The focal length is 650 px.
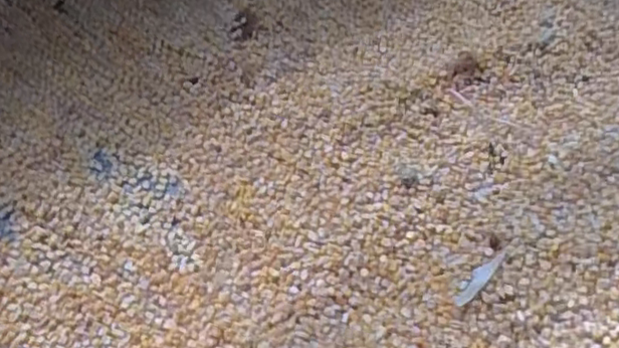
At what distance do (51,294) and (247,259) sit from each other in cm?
18.8

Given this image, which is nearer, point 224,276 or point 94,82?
point 224,276

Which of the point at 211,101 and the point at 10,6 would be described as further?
the point at 10,6

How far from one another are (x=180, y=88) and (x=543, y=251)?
1.453 feet

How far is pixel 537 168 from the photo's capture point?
0.674 metres

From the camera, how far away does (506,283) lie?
1.892 ft

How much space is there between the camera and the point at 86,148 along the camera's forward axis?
0.735 metres

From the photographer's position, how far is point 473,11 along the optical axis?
87.3 cm

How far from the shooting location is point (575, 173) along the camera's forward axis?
0.670 meters

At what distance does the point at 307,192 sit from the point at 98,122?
28.0 centimetres

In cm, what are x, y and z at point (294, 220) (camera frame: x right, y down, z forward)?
(-1.4, 4.6, 63.4)

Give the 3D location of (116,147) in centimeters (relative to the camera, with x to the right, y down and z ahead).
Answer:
(-21.9, -3.0, 73.7)

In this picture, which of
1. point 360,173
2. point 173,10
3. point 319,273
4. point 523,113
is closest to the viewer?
point 319,273

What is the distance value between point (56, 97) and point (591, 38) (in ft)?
2.214

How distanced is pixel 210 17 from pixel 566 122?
44.7 cm

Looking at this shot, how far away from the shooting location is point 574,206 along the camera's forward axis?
63.8 centimetres

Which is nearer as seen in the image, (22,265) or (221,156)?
(22,265)

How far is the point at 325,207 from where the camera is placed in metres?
0.635

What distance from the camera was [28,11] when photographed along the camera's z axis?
35.27 inches

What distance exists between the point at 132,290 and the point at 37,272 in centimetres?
10.2

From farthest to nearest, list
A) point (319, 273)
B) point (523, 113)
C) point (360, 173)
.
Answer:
point (523, 113) → point (360, 173) → point (319, 273)

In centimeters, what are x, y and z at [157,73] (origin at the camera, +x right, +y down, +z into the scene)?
(-18.5, -12.2, 79.0)

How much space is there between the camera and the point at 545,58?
79.4 centimetres
